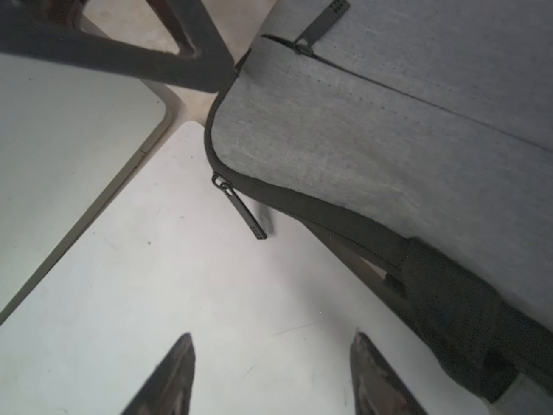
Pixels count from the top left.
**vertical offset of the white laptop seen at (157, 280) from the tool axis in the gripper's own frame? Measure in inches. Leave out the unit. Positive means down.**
1.5

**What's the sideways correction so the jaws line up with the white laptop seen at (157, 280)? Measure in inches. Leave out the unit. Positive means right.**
-2.7

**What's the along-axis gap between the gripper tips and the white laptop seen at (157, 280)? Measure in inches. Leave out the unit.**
2.3

